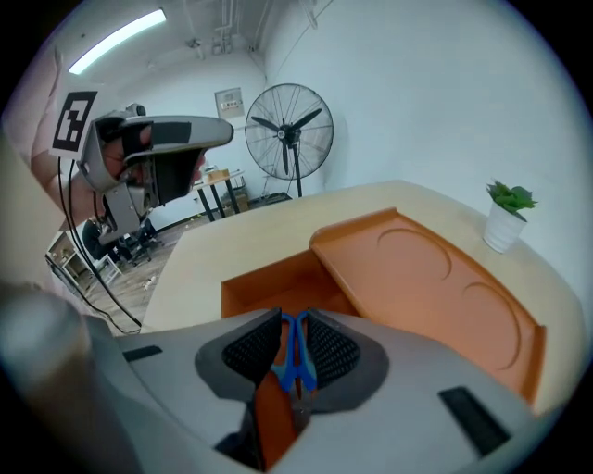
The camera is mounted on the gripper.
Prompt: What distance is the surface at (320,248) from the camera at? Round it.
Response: 14 centimeters

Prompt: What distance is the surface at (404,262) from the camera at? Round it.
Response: 11 centimeters

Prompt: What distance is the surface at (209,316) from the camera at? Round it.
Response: 16 centimeters

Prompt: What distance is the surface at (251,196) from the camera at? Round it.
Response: 261 centimeters

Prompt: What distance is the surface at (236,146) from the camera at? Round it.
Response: 203 centimeters

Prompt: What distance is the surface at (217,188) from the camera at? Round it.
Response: 223 centimeters

